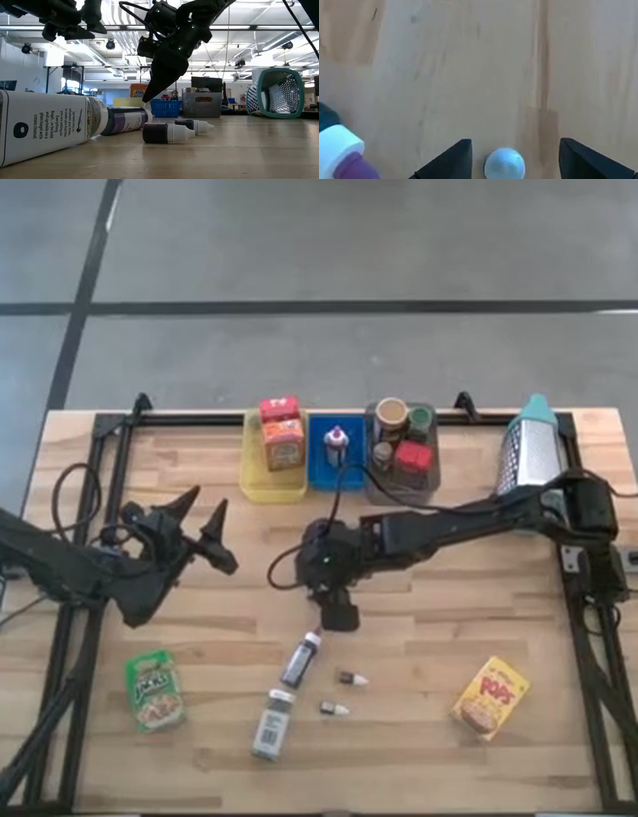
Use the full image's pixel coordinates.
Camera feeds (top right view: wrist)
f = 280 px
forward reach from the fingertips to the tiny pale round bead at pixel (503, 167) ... 3.0 cm
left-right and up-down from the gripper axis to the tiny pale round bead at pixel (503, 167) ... Left: 0.6 cm, down: 2.5 cm
